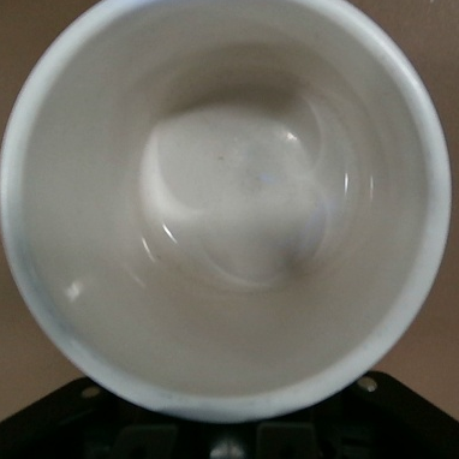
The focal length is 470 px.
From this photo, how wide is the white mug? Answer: 3.9 in
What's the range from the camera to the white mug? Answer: 7.0 in
